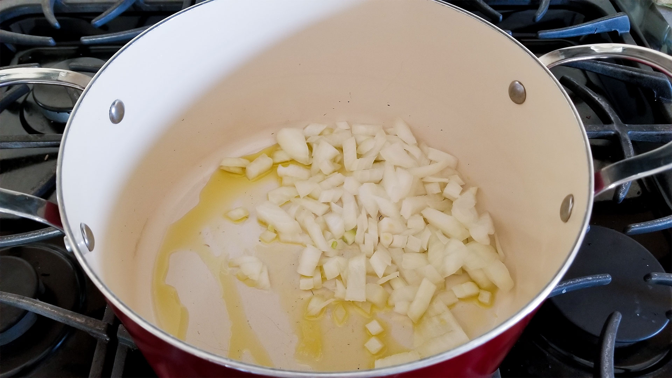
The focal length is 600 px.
Find the distance between the onion piece seen at (445, 223) and the camera. Depth: 25 cm.
depth of the chopped white onion seen at (356, 279) About 24 cm.
How long does the onion piece seen at (445, 223) measure from end to end? 2 cm.
